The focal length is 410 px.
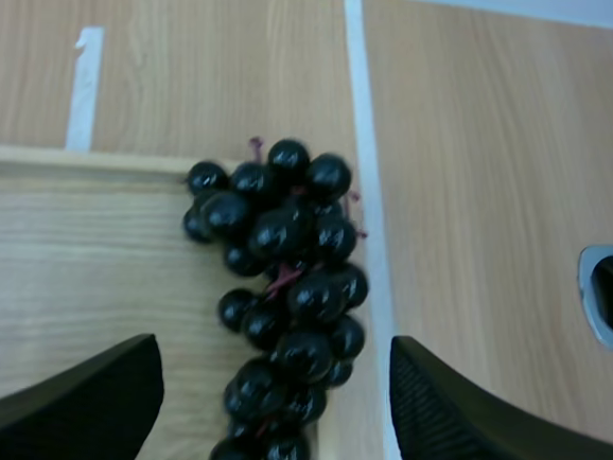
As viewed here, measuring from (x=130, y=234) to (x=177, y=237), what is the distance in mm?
23

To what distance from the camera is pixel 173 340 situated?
20.1cm

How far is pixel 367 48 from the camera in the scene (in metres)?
0.285

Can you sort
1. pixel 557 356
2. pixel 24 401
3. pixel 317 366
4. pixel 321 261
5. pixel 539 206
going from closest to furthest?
pixel 24 401 < pixel 317 366 < pixel 321 261 < pixel 557 356 < pixel 539 206

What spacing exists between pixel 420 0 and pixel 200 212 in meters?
0.245

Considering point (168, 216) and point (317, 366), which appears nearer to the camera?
point (317, 366)

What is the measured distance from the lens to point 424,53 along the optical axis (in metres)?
0.292

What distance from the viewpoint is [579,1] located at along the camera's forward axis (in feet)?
1.007

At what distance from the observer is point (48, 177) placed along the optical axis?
8.21 inches

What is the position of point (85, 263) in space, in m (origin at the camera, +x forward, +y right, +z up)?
(0.205, -0.108, -0.016)

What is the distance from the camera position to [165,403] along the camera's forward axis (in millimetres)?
192

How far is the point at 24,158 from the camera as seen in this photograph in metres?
0.201

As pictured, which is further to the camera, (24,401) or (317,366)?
(317,366)

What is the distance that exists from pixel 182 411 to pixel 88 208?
0.112 meters

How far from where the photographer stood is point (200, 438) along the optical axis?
0.622ft

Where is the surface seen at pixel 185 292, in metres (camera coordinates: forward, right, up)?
(0.209, -0.061, -0.031)

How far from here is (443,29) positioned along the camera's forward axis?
0.303 metres

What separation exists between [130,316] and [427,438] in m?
0.161

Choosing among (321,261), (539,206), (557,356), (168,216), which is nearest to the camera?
(321,261)

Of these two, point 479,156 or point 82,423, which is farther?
point 479,156

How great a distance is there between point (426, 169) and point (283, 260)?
0.137 meters

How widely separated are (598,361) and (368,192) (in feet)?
0.580

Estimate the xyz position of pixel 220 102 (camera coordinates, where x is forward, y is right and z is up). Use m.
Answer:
(0.253, -0.052, 0.077)
